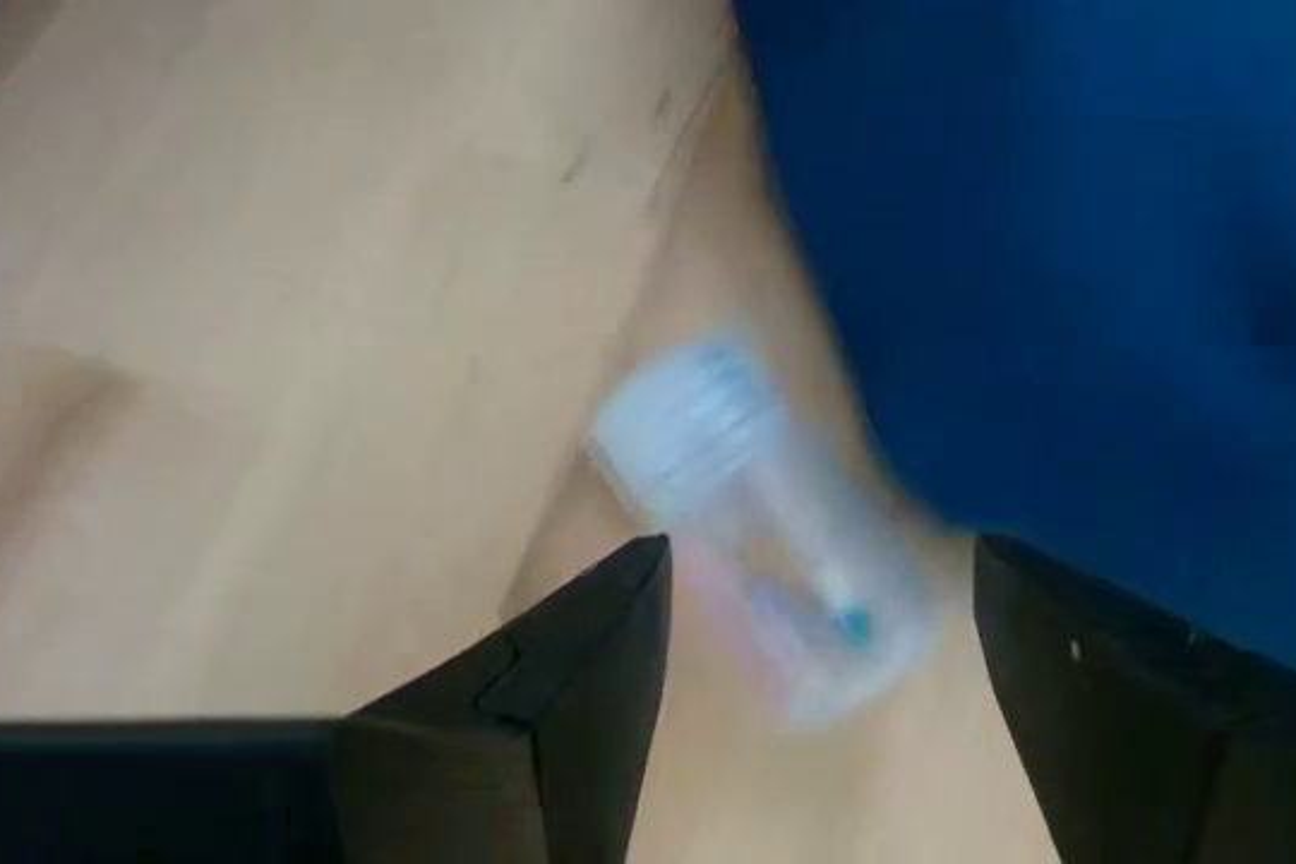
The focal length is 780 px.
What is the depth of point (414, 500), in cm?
13.5
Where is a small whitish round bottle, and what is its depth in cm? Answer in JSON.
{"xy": [802, 572], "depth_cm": 15.0}
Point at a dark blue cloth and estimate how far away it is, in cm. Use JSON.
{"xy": [1153, 214], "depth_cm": 10.1}
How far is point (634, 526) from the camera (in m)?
0.14
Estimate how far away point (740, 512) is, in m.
0.15
